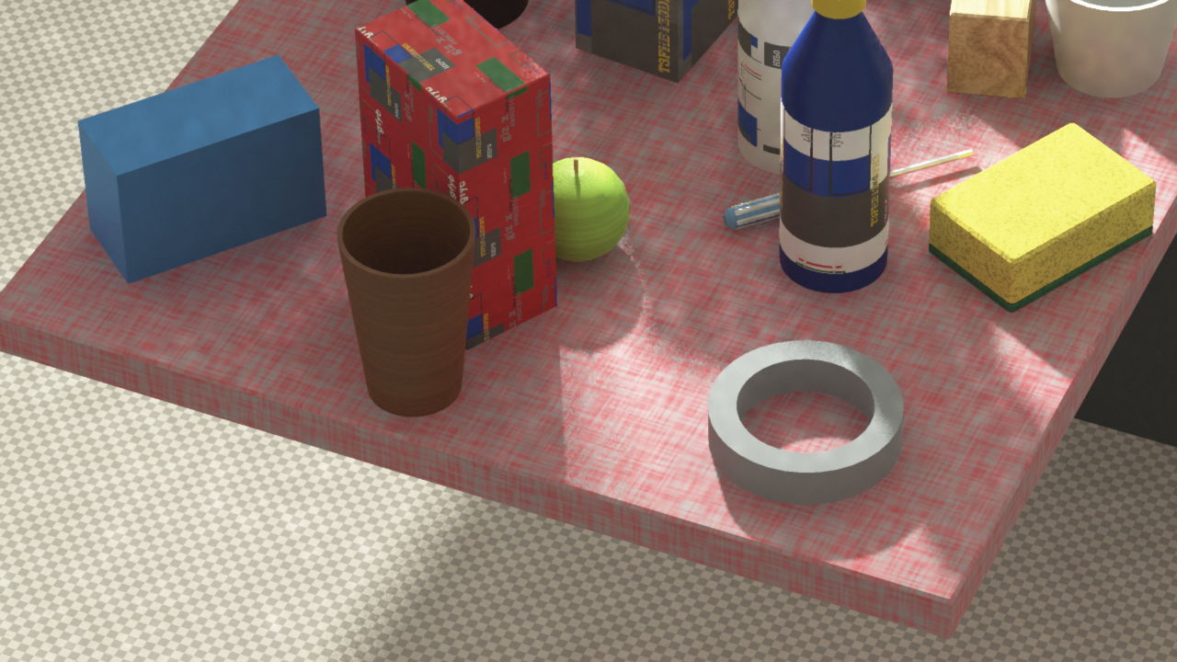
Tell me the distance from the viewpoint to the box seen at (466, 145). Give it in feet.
8.7 feet
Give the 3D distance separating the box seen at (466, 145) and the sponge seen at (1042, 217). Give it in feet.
1.1 feet
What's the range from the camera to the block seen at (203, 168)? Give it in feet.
9.1 feet
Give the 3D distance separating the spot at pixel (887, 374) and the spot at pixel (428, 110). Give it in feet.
1.0 feet
